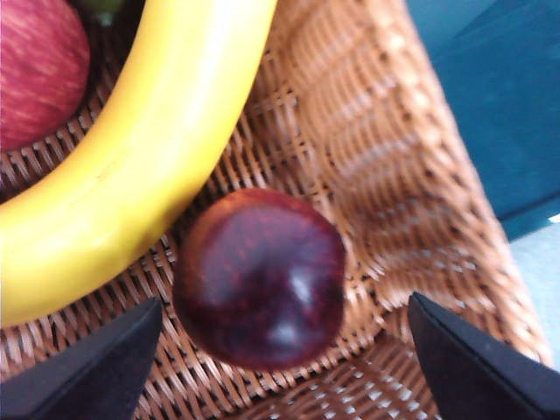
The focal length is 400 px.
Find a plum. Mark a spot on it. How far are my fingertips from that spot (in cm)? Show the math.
Where the fingertips would meet: pixel (289, 305), depth ≈ 12.3 cm
Plum: pixel (261, 276), depth ≈ 11.4 cm
Forward = object depth - fingertip depth = 11.4 - 12.3 = -0.9 cm
Right of the fingertips ≈ -0.8 cm
Down from the fingertips ≈ -1.0 cm
Straight-line distance = sqrt(forward^2 + right^2 + down^2) = sqrt((-0.9)^2 + (-0.8)^2 + (-1.0)^2) = 1.6 cm
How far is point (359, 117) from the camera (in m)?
0.147
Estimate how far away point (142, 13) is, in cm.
14.9
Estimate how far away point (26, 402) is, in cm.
7.1
